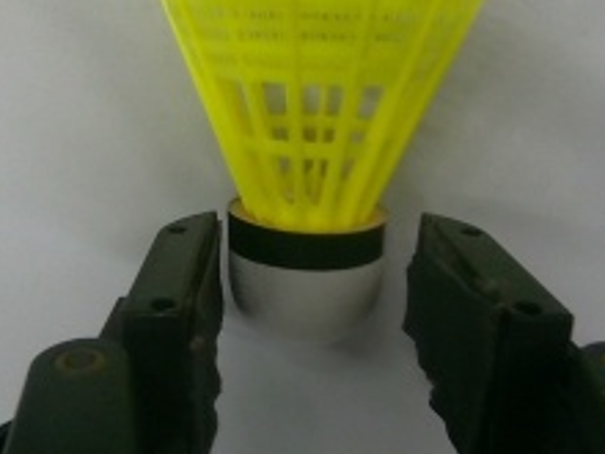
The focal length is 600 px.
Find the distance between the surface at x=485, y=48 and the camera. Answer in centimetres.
11 centimetres

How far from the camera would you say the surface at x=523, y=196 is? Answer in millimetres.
116 millimetres

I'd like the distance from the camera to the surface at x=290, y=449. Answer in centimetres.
12 centimetres

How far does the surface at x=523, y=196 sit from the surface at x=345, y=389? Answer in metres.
0.05 metres

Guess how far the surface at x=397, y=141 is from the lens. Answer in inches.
3 inches

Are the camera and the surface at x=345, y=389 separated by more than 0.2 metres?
No

